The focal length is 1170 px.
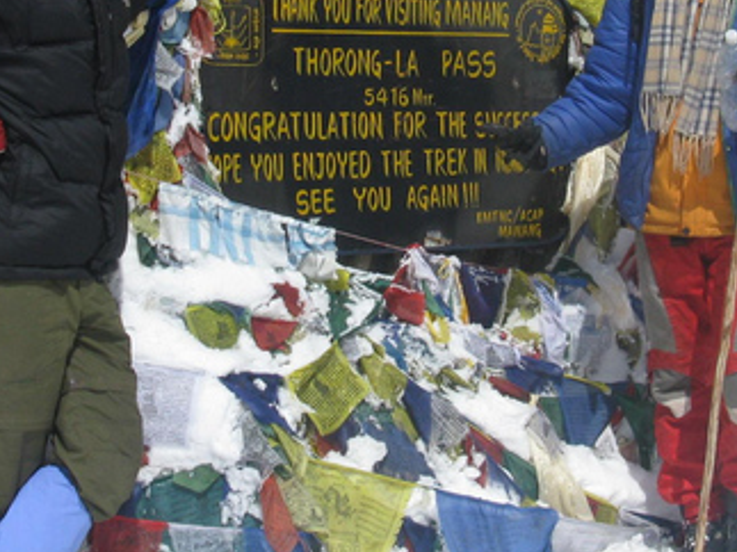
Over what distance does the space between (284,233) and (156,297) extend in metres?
0.47

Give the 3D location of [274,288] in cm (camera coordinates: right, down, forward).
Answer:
(-28, 4, 358)

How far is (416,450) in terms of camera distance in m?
3.53

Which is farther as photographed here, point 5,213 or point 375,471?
point 375,471

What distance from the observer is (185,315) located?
3.43 meters

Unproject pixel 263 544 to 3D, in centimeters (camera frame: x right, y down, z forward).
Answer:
(-28, 71, 316)

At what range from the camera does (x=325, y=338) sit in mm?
3601

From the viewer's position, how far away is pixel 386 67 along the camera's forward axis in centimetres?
393

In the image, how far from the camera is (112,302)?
298 centimetres

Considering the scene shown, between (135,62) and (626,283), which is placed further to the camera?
(626,283)

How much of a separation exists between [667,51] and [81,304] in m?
1.73

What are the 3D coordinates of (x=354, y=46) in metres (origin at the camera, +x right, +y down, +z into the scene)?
(-0.05, -0.77, 3.87)

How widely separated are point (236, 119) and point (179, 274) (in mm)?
555

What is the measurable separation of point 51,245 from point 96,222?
0.13 metres

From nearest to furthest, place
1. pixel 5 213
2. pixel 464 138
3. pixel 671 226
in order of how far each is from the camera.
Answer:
pixel 5 213 < pixel 671 226 < pixel 464 138

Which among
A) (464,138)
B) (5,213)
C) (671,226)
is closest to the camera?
(5,213)

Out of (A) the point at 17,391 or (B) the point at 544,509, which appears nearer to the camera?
(A) the point at 17,391

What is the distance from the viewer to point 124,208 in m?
2.96

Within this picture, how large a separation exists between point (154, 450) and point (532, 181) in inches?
69.7

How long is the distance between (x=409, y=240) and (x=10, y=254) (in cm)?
165

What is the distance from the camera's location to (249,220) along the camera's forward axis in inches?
142

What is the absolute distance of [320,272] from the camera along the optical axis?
3.66m

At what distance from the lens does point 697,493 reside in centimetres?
330
